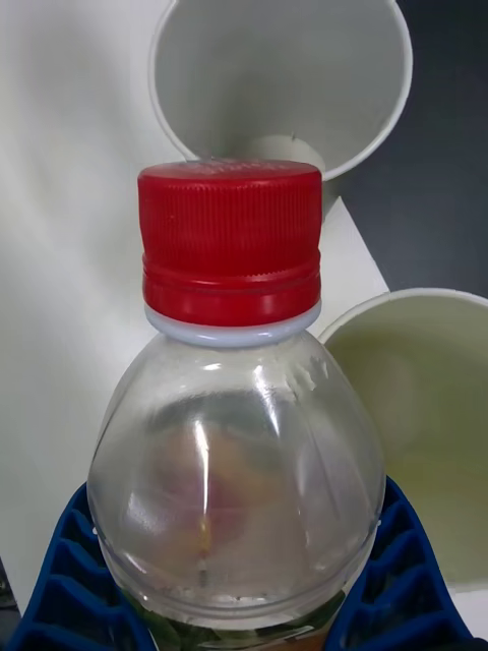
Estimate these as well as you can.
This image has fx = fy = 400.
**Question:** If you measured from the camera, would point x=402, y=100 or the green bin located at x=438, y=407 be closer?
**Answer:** Point x=402, y=100

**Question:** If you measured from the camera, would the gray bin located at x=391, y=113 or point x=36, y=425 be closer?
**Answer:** The gray bin located at x=391, y=113

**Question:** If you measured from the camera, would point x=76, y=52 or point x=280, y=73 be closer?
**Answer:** Point x=280, y=73

